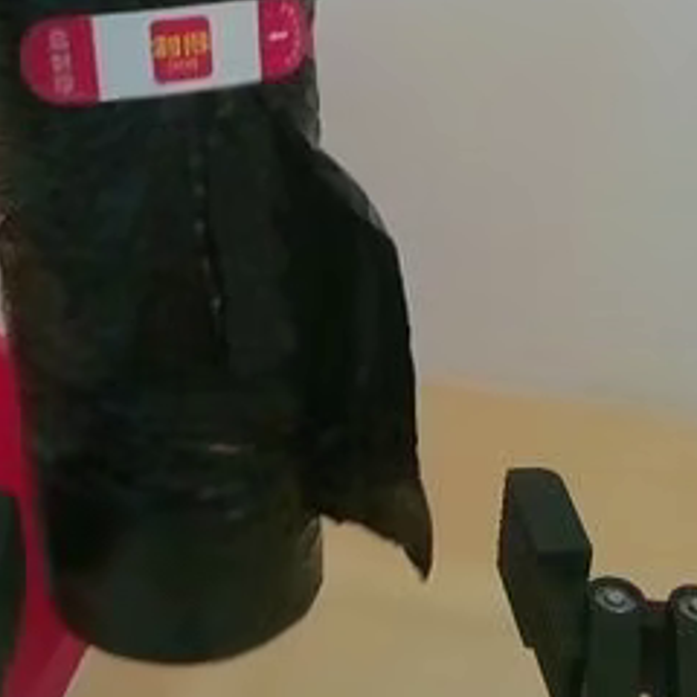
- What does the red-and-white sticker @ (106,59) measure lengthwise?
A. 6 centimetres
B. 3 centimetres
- B
